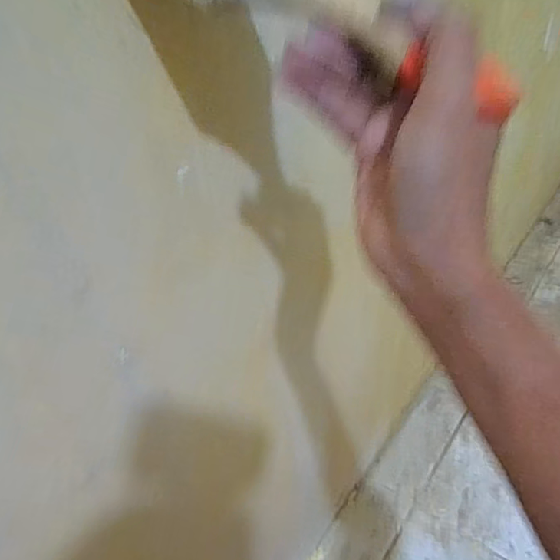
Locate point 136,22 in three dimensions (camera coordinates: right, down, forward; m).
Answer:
(-0.074, -0.133, 0.253)

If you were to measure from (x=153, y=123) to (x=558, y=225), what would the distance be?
1.303 metres

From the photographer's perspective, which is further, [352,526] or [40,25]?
[352,526]

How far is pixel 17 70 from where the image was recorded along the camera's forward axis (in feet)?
0.711

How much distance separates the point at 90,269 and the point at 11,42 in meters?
0.121

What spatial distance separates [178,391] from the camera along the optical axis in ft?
1.264

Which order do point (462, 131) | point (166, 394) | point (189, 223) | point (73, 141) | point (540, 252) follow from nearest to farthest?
1. point (462, 131)
2. point (73, 141)
3. point (189, 223)
4. point (166, 394)
5. point (540, 252)

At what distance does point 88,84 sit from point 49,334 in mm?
133

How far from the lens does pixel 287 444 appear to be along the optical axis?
1.870ft

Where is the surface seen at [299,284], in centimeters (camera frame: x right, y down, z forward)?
(1.8, 0.3, 47.3)

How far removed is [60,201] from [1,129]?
4.5cm

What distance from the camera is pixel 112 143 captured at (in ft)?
0.879

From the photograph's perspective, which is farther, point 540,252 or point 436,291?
point 540,252

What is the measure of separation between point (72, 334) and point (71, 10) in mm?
169

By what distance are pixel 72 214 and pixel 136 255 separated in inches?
2.04

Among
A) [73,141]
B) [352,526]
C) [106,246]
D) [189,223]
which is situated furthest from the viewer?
[352,526]

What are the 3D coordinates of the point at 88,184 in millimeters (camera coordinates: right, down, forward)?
(-101, -51, 265)

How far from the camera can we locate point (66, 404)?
30.3cm

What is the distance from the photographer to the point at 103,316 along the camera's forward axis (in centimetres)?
30.3

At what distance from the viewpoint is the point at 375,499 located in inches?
31.33

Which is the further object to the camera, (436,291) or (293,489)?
(293,489)

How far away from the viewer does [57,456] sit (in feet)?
1.009

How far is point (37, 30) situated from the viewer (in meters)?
0.217
